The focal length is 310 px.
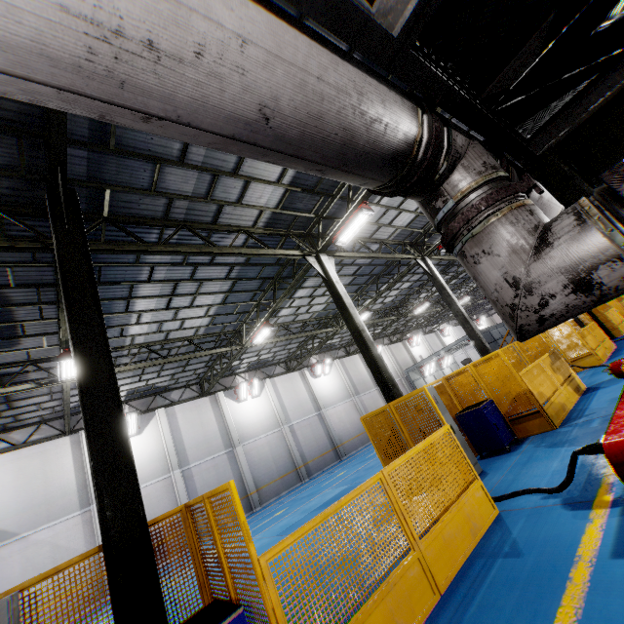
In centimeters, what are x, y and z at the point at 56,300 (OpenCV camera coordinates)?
(-793, -35, 966)

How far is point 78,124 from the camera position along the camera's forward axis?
19.6 ft

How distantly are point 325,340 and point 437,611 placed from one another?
19.6 m

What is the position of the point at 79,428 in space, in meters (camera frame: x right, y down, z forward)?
(-12.94, 6.48, 17.36)

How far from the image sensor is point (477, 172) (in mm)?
1797

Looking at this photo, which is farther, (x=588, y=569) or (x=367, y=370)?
(x=367, y=370)

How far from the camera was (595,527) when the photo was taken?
12.1 ft

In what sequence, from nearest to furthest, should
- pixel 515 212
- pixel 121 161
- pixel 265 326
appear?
pixel 515 212 < pixel 121 161 < pixel 265 326

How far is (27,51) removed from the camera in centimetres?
69

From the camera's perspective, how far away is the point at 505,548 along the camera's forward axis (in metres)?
4.12

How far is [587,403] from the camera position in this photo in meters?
8.61

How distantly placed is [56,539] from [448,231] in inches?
843

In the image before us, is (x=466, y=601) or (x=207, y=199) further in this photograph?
(x=207, y=199)

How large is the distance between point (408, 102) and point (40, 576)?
5746 millimetres

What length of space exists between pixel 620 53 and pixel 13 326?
46.0 feet

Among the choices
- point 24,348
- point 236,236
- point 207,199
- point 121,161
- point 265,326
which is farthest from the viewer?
point 265,326

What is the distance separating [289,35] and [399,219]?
567 inches

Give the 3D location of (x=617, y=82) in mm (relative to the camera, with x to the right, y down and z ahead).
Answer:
(2112, -1587, 2156)

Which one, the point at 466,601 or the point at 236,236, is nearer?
the point at 466,601

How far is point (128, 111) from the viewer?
2.91 feet

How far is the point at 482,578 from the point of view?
3773 mm

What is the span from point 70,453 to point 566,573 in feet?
69.1

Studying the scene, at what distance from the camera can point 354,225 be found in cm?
1041
